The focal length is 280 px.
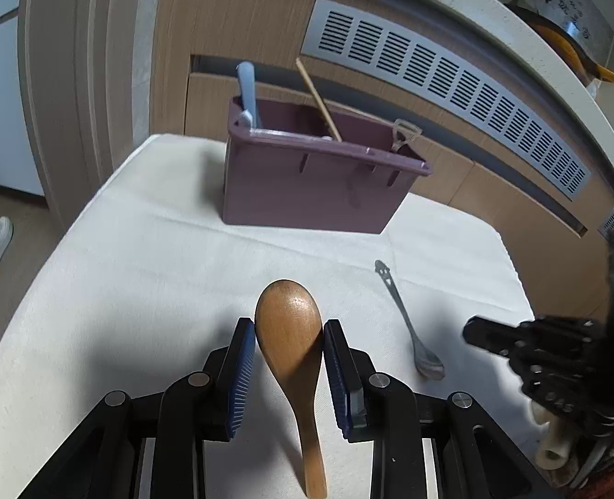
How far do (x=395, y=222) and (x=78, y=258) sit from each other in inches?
13.83

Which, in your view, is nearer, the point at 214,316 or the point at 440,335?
the point at 214,316

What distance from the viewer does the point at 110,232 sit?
208 mm

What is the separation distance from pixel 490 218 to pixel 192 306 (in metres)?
0.512

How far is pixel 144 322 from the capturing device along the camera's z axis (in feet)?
0.564

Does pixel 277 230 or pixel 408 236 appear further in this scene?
pixel 408 236

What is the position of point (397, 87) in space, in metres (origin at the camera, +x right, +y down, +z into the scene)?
(0.121, -0.209, 0.308)

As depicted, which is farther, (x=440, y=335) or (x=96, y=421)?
(x=440, y=335)

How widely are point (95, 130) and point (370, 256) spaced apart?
343 millimetres

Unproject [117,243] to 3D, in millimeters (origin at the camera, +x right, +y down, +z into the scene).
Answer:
(-164, -6, 205)

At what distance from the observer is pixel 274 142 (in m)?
0.192

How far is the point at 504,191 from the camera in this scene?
403 millimetres

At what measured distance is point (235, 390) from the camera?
7.7 cm

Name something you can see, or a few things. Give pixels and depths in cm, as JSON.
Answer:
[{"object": "wooden spoon", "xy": [293, 354], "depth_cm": 11.7}, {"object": "maroon plastic caddy", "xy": [314, 190], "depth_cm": 24.7}, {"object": "white cloth-covered table", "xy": [140, 290], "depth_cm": 18.6}]

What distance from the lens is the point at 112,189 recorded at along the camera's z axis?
0.237 metres

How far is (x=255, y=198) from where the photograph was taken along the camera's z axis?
0.796 ft

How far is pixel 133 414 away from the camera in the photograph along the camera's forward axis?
0.196ft

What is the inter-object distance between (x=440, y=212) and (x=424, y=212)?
0.138ft
